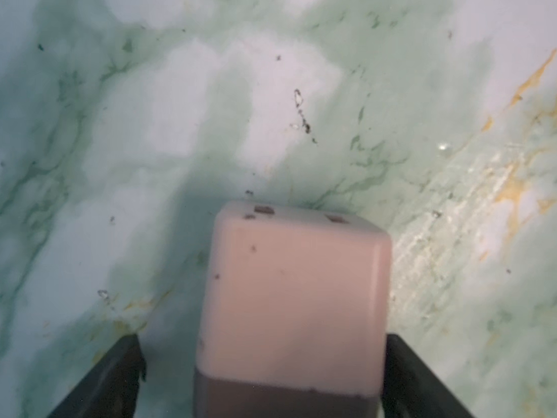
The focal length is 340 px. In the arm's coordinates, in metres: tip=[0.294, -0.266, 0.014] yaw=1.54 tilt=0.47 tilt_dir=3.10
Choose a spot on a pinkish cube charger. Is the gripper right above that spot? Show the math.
Pinkish cube charger: pixel (292, 323)
Where the gripper would land: (252, 353)
Gap right in the picture ≈ 0.007 m
Gap up in the picture ≈ 0.019 m
Picture right, in the arm's axes = (cos(yaw), sin(yaw)) = (cos(1.54), sin(1.54)) = (0.031, 1.000)
Picture up, in the arm's axes = (-sin(yaw), cos(yaw)) = (-1.000, 0.031)
Move = gap right × picture right + gap up × picture up = 0.007 × (0.031, 1.000) + 0.019 × (-1.000, 0.031) = (-0.019, 0.008) m
Goal = tip + move = (0.294, -0.266) + (-0.019, 0.008) = (0.275, -0.258) m
Length of the move = √((-0.019)² + 0.008²) = 0.021 m
Lined up (within 0.02 m)? 0.021 ≥ 0.02, so no
